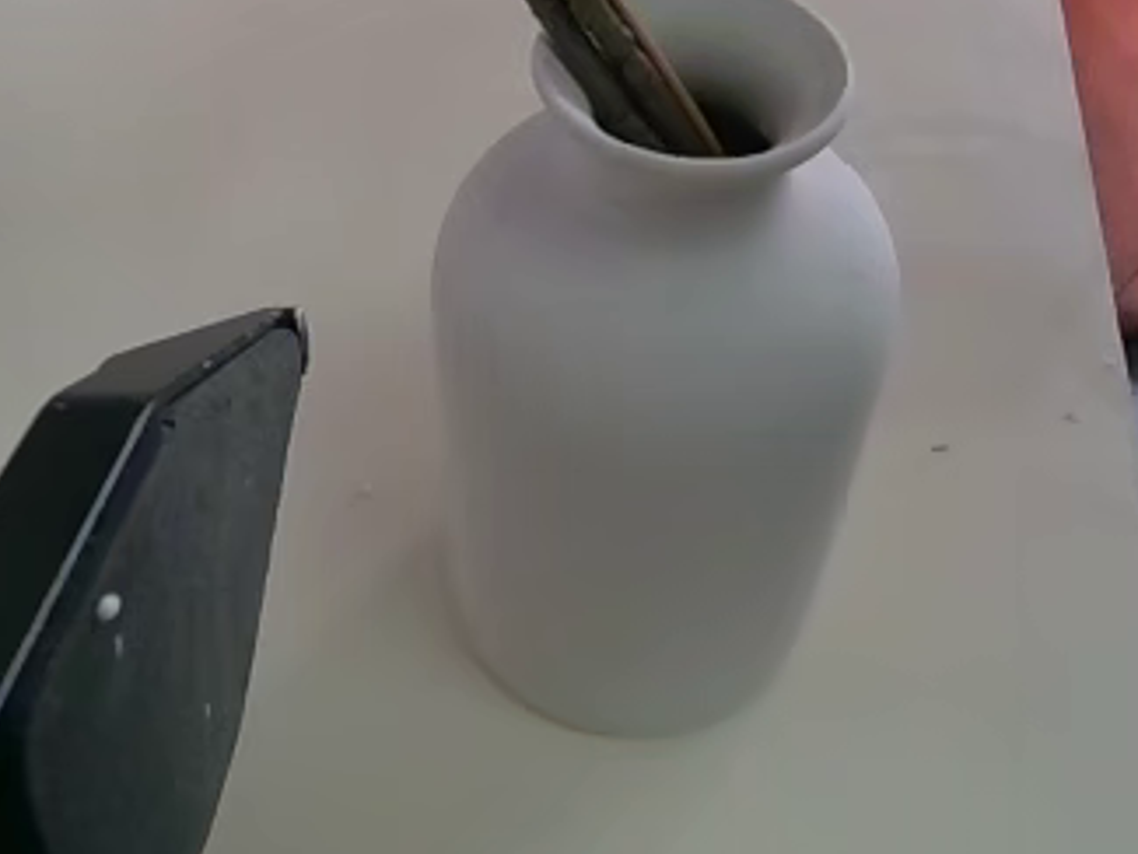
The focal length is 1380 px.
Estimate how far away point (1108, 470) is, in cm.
31.6
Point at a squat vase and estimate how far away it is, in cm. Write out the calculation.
Position in the image: (660, 414)
Edges: (435, 353), (887, 353)
Size in pixels = 887 − 435 = 452 px
Real size ≈ 7.1 cm
Depth = focal length × real size / size in pixels = 1380 × 7.1 / 452 = 21.7 cm
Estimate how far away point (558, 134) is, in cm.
20.2
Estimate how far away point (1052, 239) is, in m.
0.370
